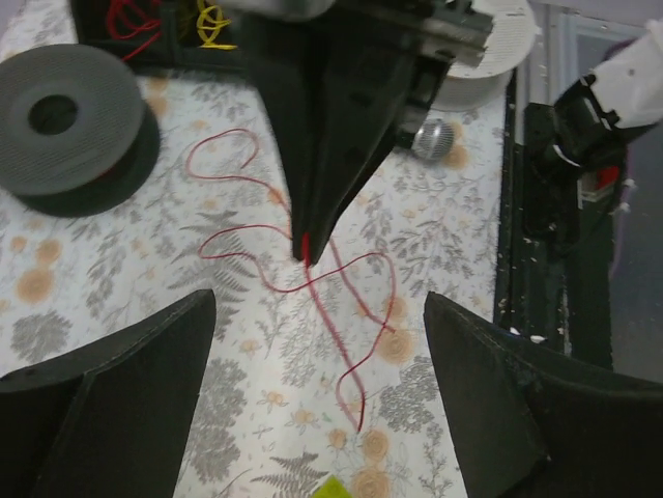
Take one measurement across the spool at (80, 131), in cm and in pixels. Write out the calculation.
Actual size ≈ 20.4 cm
Edge pixels: (80, 45), (80, 216)
Apparent size = 216 - 45 = 171 px
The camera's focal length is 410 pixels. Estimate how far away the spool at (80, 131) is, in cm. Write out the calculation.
Depth = focal length × actual size / apparent size = 410 × 20.4 / 171 = 48.9 cm
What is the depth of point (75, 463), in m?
0.069
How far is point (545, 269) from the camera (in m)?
0.494
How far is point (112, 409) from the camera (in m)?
0.080
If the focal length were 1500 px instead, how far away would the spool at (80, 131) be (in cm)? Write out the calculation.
Depth = focal length × actual size / apparent size = 1500 × 20.4 / 171 = 178.9 cm
